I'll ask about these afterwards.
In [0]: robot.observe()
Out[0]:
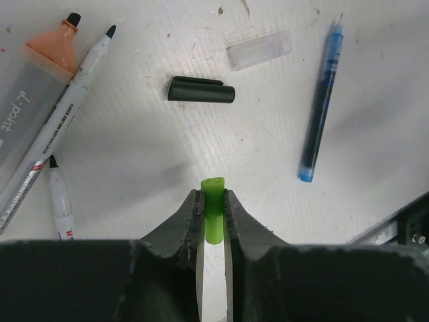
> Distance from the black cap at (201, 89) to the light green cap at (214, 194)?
0.065 metres.
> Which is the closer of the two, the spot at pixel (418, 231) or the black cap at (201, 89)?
The black cap at (201, 89).
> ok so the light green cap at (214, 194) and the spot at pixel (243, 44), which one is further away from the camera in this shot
The spot at pixel (243, 44).
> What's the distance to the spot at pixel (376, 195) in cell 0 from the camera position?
0.260 metres.
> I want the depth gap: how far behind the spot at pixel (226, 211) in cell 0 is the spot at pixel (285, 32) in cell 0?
0.065 metres.
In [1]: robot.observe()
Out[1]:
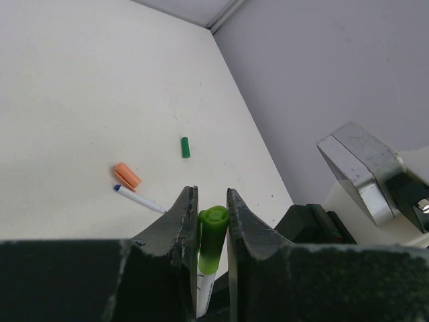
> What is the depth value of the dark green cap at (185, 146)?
0.485 metres.
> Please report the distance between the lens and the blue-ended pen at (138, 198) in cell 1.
0.374 metres.
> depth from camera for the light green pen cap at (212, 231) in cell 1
0.119 metres.
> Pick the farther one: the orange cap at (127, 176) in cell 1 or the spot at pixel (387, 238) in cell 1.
The orange cap at (127, 176) in cell 1.
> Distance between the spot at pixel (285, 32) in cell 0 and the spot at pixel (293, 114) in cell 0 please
0.056 metres.
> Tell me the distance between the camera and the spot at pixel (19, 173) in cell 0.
0.136 metres.
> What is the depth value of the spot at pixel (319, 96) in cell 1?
0.667 metres.
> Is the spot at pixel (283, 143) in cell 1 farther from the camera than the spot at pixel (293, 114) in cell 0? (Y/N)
Y.
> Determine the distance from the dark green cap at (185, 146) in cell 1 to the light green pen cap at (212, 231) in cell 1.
0.376 metres.
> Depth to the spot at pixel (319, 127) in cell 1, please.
0.677 metres.
